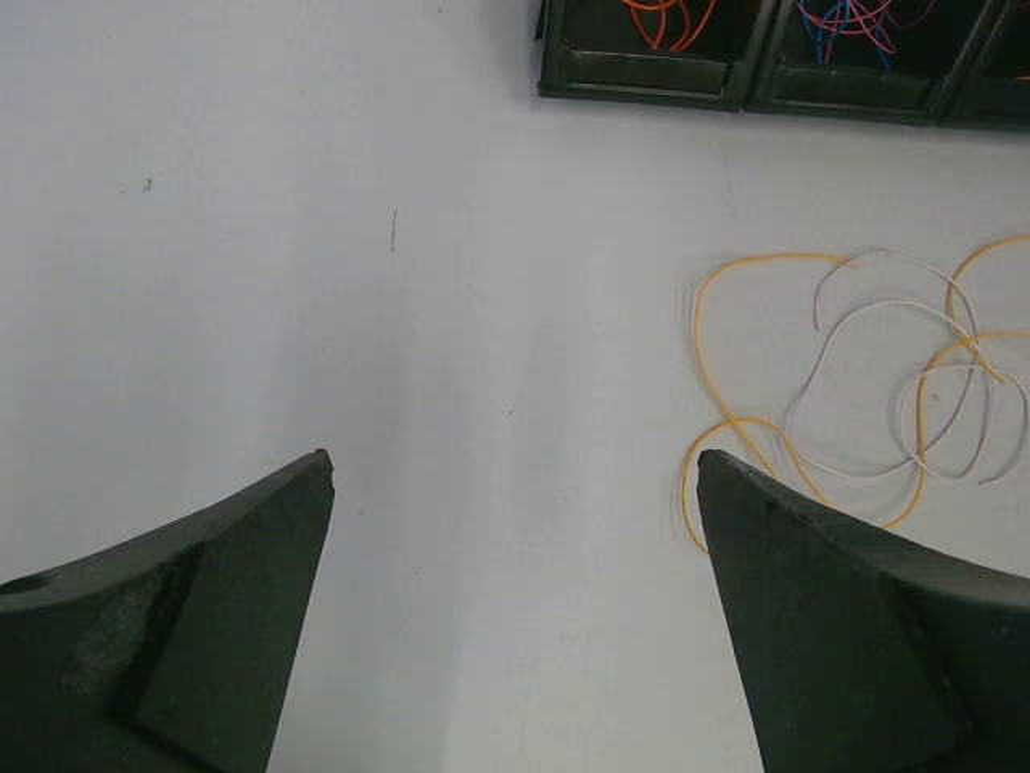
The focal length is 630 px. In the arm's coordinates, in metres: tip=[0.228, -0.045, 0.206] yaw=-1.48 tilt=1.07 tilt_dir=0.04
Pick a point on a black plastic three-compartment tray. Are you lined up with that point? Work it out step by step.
Black plastic three-compartment tray: at (956, 71)
Going straight down, the gripper lands at: (485, 489)
Offset right in the image ≈ 0.267 m
Offset up in the image ≈ 0.232 m
Image right, in the arm's axes = (cos(yaw), sin(yaw)) = (cos(-1.48), sin(-1.48)) = (0.091, -0.996)
Image up, in the arm's axes = (-sin(yaw), cos(yaw)) = (0.996, 0.091)
Move = offset right · image right + offset up · image up = 0.267 · (0.091, -0.996) + 0.232 · (0.996, 0.091) = (0.255, -0.245) m
Goal = tip + move = (0.228, -0.045) + (0.255, -0.245) = (0.483, -0.290) m
Length of the move = √(0.255² + (-0.245)²) = 0.354 m
Lined up (within 0.02 m)? 0.354 ≥ 0.02, so no
